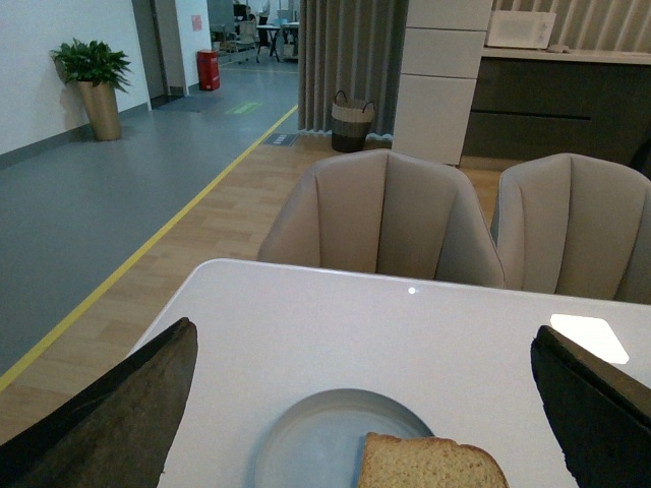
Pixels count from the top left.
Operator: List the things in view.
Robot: Table, plate, bread, chairs, potted plant, basket, curtain, cabinets, gripper fingers.
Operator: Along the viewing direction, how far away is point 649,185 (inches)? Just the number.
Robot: 32.5
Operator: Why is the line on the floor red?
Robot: The line on the floor is actually yellow.
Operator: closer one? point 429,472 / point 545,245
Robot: point 429,472
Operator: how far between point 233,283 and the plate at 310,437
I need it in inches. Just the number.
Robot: 14.2
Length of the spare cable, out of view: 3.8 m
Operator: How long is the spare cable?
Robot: 3.8 m
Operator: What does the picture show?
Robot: A white table with a slice of bread and a round plate on it, with padded chairs behind it and an office area in the background.
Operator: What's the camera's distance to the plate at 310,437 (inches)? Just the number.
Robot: 18.3
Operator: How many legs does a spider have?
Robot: A spider has eight legs.
